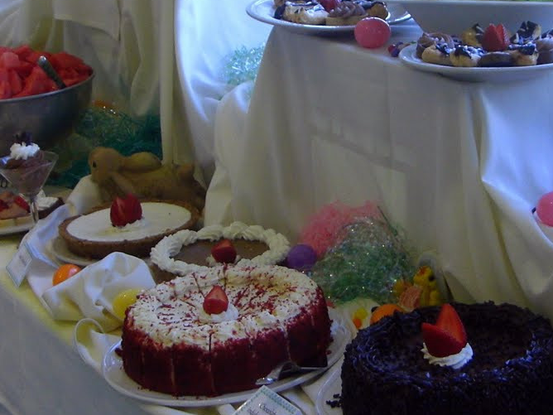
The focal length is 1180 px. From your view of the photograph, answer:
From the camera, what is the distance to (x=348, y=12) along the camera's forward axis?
1.71 m

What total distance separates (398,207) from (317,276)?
5.8 inches

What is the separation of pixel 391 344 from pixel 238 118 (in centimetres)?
68

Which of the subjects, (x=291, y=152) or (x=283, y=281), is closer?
(x=283, y=281)

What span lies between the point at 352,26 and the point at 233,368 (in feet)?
1.90

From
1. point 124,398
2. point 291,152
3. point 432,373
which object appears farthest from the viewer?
point 291,152

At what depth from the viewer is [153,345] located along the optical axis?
139cm

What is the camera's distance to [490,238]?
1.44 meters

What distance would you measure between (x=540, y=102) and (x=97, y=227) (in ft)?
2.45

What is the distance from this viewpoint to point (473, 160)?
144cm

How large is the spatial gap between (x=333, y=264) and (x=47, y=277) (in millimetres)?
458

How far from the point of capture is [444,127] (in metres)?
1.49

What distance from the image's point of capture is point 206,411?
4.50 feet

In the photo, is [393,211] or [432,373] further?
[393,211]

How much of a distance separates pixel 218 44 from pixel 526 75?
30.5 inches

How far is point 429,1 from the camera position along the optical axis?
1.58 meters

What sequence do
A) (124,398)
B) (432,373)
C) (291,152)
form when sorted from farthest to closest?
(291,152) → (124,398) → (432,373)

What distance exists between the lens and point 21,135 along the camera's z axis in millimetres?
2103

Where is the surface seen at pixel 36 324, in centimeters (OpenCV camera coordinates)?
(-34, 17, 170)

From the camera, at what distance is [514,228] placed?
1.41 metres

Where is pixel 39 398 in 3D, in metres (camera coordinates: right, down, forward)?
(-0.34, 0.28, 1.75)

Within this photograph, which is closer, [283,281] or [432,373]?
[432,373]

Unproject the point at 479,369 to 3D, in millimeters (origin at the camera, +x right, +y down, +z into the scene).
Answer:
(209, 167, 1206)
